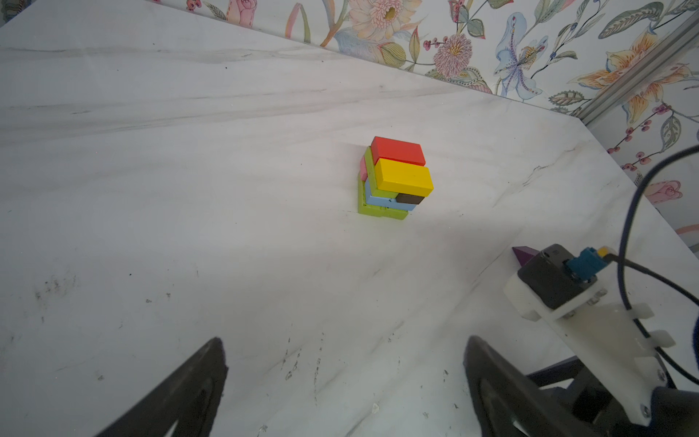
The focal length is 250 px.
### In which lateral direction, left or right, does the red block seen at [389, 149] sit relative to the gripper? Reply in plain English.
Right, that's it.

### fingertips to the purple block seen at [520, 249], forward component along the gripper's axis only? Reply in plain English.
About 211 mm.

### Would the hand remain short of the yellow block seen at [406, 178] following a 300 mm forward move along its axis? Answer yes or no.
no

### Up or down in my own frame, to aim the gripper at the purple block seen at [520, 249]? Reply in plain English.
Move the gripper down.

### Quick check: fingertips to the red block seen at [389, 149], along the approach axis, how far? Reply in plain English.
I'd say 219 mm.

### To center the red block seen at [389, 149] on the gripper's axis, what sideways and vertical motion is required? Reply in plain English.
Move the gripper 53 mm right and 22 mm up.

